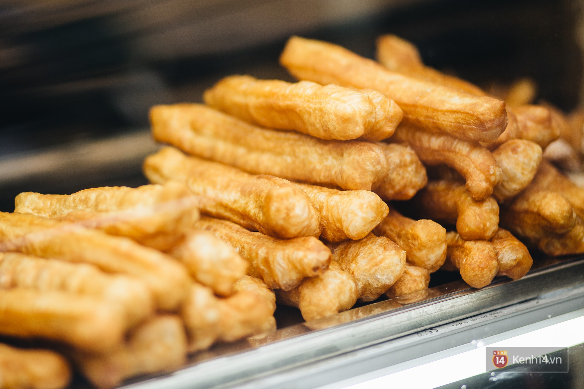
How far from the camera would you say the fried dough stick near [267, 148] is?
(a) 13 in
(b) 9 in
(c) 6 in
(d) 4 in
(a)

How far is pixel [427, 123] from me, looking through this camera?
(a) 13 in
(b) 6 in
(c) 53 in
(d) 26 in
(a)

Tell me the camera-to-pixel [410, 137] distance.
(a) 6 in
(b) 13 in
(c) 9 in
(b)

